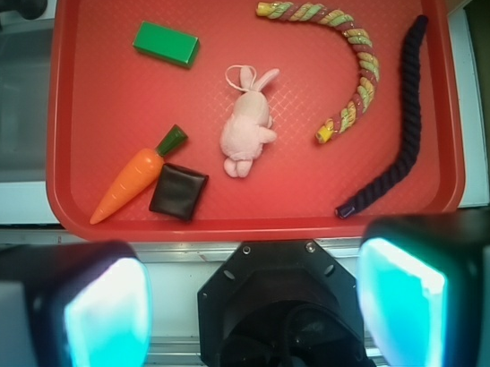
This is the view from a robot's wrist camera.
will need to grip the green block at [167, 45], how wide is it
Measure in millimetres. About 31 mm across.
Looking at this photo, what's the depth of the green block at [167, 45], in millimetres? 284 mm from the camera.
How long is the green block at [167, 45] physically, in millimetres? Maybe 63 mm.
